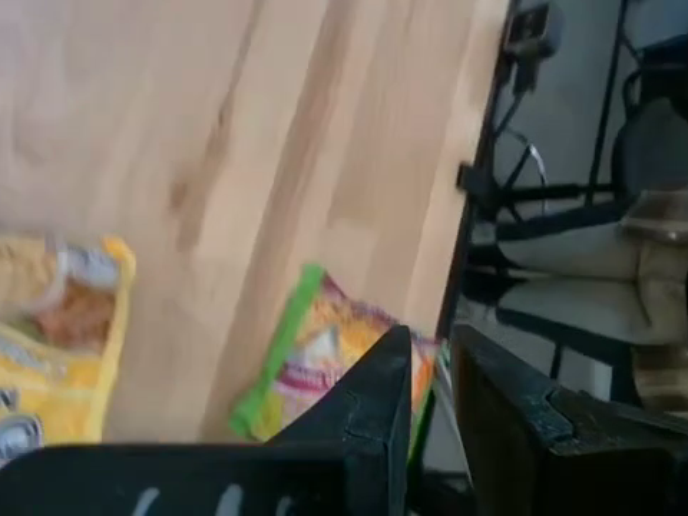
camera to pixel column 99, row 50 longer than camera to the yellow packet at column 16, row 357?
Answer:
yes
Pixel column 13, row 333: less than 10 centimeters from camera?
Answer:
no
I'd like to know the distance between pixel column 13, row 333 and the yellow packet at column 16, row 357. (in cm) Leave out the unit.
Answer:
1
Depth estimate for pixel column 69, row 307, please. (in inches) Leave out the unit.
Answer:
9
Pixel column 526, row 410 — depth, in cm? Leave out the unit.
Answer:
6
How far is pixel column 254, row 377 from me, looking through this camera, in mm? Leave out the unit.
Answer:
311
